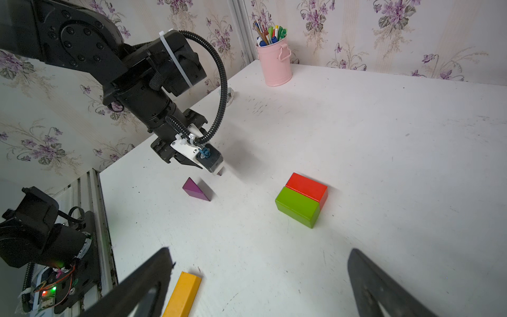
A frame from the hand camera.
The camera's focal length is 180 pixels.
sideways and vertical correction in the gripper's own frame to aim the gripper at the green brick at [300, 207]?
right 6.4 centimeters and down 9.1 centimeters
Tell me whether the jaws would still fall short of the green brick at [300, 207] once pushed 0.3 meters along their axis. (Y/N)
N
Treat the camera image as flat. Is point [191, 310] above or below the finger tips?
below
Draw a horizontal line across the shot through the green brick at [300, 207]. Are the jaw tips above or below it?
below
